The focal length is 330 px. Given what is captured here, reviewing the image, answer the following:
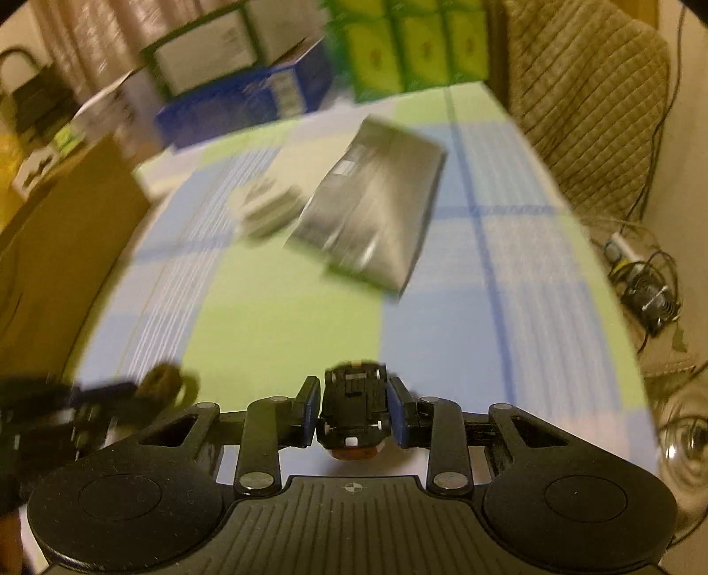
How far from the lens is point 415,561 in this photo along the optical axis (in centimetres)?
3.8

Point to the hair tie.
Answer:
(166, 381)

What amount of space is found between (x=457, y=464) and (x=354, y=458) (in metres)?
0.067

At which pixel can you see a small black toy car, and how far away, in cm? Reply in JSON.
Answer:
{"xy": [354, 409], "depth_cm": 12.5}

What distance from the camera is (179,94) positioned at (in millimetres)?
395

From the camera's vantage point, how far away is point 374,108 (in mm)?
402

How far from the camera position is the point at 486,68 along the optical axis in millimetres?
403

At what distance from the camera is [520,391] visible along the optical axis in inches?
6.30

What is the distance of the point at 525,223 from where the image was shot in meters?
0.230

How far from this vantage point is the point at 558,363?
16.3cm

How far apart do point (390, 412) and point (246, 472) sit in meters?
0.069

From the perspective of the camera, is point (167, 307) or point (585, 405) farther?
point (167, 307)

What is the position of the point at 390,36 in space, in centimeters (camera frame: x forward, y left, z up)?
(34.4, -5.1, 37.4)

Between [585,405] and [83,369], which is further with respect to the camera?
[83,369]

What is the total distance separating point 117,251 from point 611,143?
2.885 ft

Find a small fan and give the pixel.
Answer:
[651, 301]

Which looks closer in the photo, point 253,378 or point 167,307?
point 253,378

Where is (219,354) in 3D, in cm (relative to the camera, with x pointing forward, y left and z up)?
(21.9, 9.4, -3.4)

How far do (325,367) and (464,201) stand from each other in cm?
17.7

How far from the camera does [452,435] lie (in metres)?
0.074
